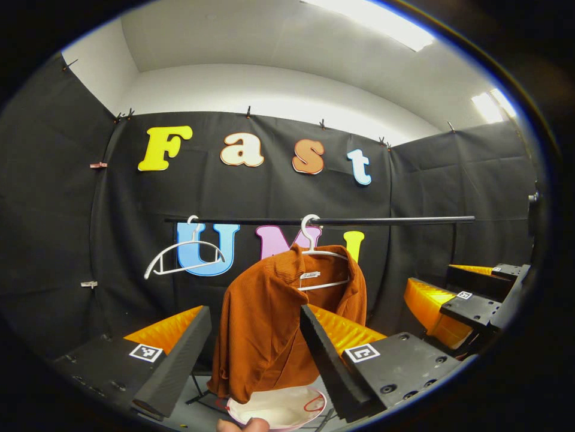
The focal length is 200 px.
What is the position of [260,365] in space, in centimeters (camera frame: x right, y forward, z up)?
(-4.3, 31.6, -39.9)

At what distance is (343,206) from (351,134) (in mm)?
658

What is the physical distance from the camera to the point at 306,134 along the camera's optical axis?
3.762 feet

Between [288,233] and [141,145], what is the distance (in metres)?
1.010

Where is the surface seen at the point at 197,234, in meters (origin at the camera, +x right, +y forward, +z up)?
(-0.425, 0.838, -0.103)

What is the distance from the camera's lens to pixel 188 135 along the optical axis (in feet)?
2.919

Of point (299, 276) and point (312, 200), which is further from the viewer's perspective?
point (312, 200)

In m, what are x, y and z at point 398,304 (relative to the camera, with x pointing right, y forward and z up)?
(0.806, 1.033, -0.670)

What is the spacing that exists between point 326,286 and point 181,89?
1.768 m

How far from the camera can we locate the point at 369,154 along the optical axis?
1.266m

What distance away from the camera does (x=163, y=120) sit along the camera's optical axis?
852 mm

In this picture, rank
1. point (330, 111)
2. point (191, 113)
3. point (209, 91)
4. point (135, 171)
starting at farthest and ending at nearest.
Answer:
point (330, 111) → point (209, 91) → point (191, 113) → point (135, 171)

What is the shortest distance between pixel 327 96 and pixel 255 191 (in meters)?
1.323

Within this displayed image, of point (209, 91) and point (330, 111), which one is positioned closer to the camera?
point (209, 91)

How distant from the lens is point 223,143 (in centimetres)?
95.8

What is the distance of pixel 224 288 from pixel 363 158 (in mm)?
1278

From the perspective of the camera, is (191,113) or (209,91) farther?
(209,91)

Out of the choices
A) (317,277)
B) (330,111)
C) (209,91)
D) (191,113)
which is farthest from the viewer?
(330,111)

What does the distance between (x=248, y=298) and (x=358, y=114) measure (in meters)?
1.822

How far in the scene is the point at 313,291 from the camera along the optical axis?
44.4cm

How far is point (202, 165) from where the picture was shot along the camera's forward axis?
90.2 centimetres

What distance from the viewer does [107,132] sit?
0.645m

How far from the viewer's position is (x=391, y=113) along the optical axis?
1.612m
